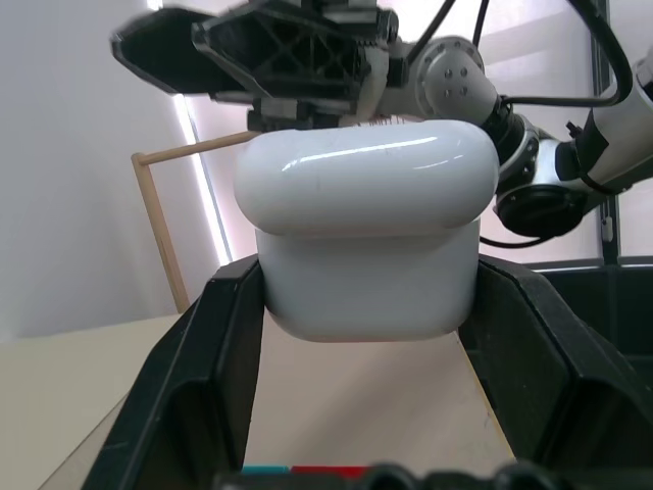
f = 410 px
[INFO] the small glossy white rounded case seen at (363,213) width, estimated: 4.7 cm
